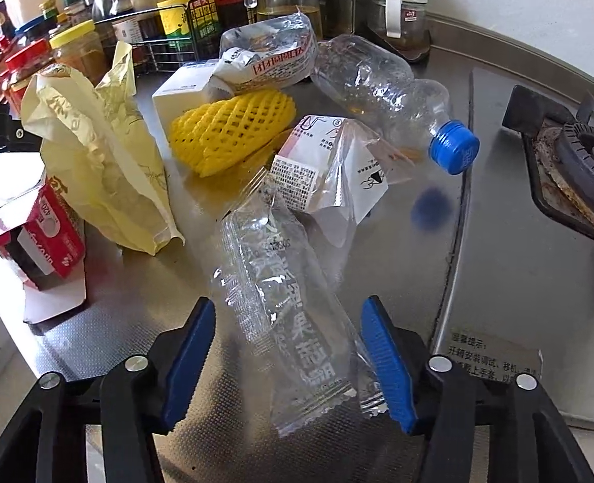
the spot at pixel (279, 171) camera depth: 6.1 inches
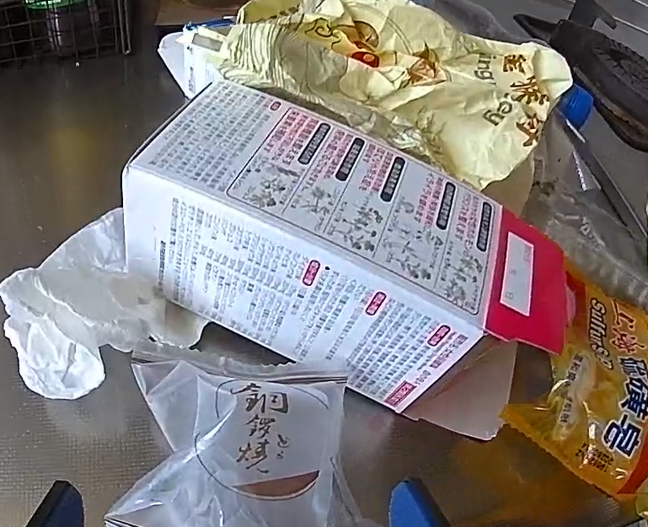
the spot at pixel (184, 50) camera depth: 9.7 inches
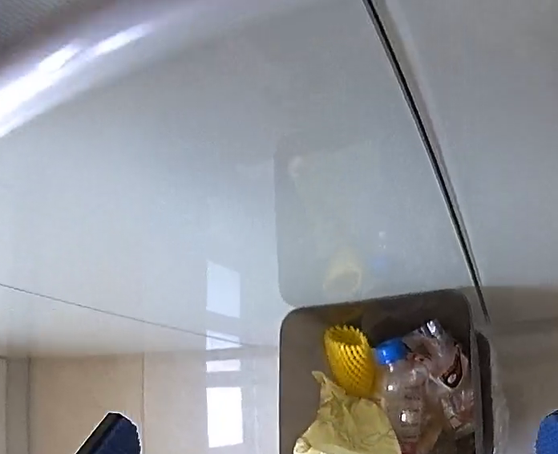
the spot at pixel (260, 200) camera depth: 9.6 inches
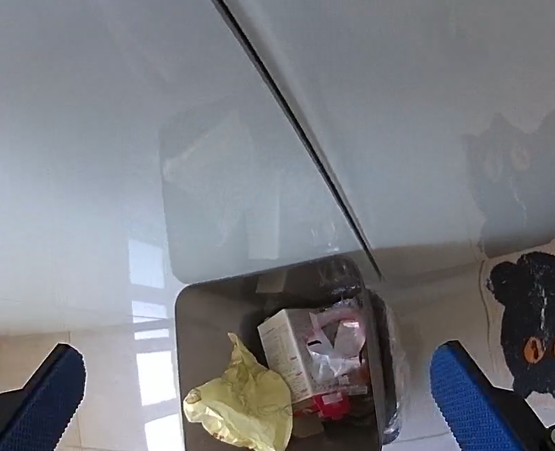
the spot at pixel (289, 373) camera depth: 18.4 inches
